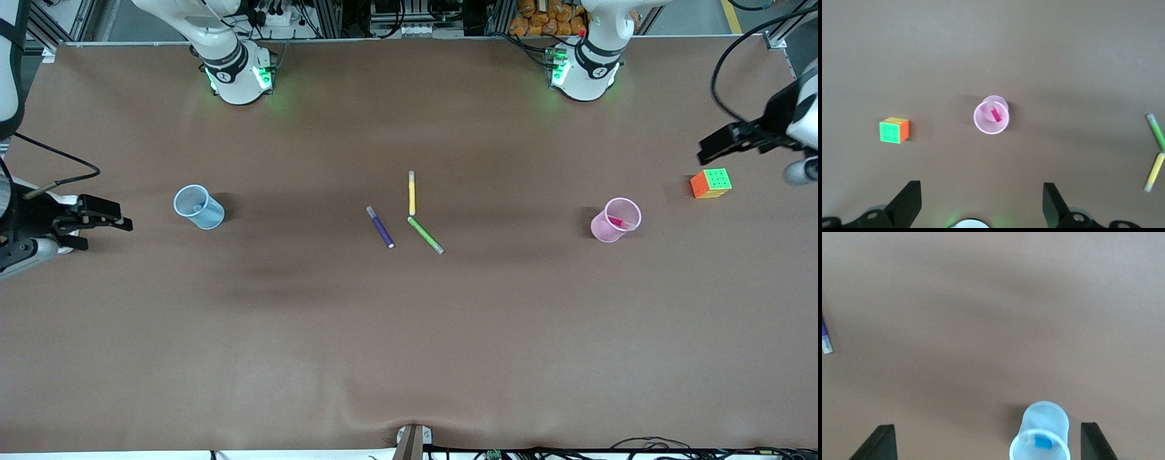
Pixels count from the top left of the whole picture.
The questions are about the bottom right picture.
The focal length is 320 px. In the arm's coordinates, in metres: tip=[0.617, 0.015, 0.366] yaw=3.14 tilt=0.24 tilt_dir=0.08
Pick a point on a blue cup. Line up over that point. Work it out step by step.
Blue cup: pixel (1040, 454)
Spot straight below the gripper: (1053, 320)
Gap right in the image: about -0.017 m
Gap up in the image: about -0.224 m
Image right, in the arm's axes = (cos(yaw), sin(yaw)) = (cos(3.14), sin(3.14)) = (-1.000, 0.002)
Image up, in the arm's axes = (-sin(yaw), cos(yaw)) = (-0.002, -1.000)
Move = gap right * image right + gap up * image up = -0.017 * (-1.000, 0.002) + (-0.224) * (-0.002, -1.000) = (0.017, 0.224) m
New position = tip + move = (0.617, 0.015) + (0.017, 0.224) = (0.634, 0.239) m
Distance to move = sqrt(0.017^2 + 0.224^2) = 0.225 m
Lined up already (within 0.02 m)? 0.225 >= 0.02, so no
